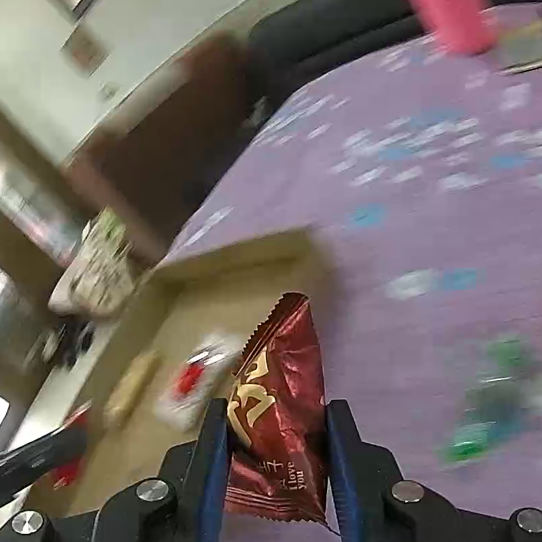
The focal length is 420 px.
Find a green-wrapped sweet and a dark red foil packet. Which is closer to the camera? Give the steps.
Green-wrapped sweet: at (491, 404), depth ≈ 17.3 cm
Dark red foil packet: at (280, 411), depth ≈ 10.5 cm
Comparison: 10.5 < 17.3
Answer: dark red foil packet
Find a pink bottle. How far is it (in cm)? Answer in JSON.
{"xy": [450, 3], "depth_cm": 35.9}
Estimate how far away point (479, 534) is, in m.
0.06
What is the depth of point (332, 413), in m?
0.11
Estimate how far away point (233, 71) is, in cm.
160.0
